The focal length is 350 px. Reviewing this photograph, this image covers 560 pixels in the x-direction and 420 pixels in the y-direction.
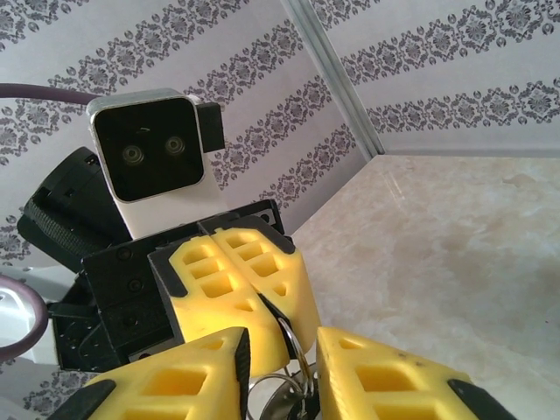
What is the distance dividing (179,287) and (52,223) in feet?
0.444

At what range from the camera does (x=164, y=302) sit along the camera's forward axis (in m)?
0.126

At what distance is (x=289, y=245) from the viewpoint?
13.8cm

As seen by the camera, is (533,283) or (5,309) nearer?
(5,309)

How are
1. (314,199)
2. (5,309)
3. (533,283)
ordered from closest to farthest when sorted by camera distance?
(5,309) → (533,283) → (314,199)

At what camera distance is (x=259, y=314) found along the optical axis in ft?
0.341

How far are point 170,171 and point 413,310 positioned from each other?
15.22 inches

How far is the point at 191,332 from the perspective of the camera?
4.32 inches

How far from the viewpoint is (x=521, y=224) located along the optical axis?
1.477ft

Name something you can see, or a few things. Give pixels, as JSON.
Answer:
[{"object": "keyring", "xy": [297, 344]}]

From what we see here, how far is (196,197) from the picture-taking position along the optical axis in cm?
17.3

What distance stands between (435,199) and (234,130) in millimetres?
421

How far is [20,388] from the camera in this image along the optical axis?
24.64 inches

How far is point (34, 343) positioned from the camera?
8.93 inches

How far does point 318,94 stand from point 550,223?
0.540m

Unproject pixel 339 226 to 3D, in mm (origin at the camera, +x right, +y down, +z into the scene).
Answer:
(120, 25, 694)

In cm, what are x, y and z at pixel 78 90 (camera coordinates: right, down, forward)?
(-35.3, -21.5, 59.5)

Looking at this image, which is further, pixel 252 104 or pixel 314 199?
pixel 314 199
